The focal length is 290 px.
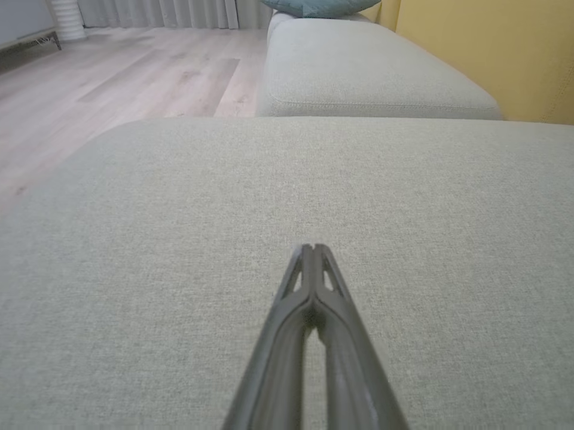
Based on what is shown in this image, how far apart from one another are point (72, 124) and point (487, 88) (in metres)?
1.574

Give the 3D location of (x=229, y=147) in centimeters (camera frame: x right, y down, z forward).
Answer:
(-6.9, -8.1, 36.1)

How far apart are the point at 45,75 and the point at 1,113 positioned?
62.4 centimetres

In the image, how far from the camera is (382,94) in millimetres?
613

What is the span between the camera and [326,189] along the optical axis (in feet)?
0.926

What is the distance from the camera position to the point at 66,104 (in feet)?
4.957

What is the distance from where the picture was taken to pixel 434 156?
328mm

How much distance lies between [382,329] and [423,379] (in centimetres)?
3.6

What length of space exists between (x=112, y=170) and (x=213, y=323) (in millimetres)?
238

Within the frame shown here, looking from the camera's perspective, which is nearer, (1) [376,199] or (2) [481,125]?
(1) [376,199]

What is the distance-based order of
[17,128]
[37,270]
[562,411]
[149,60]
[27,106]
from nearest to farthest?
[562,411]
[37,270]
[17,128]
[27,106]
[149,60]

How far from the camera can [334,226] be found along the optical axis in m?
0.245

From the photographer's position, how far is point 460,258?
8.49 inches

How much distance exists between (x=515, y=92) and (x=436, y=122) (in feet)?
1.279

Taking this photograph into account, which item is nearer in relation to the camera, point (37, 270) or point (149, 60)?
point (37, 270)

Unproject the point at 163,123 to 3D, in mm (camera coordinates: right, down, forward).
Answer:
(-176, -130, 436)

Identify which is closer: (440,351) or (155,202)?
(440,351)

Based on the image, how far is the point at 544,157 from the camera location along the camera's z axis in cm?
32.4

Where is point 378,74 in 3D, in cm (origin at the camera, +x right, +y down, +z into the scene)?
(21.0, -32.1, 66.1)

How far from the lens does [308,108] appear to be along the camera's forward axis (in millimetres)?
606

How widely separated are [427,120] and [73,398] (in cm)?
49.7

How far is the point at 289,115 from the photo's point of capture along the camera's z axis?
2.026 ft

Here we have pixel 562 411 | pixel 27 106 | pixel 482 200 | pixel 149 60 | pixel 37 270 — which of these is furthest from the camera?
pixel 149 60
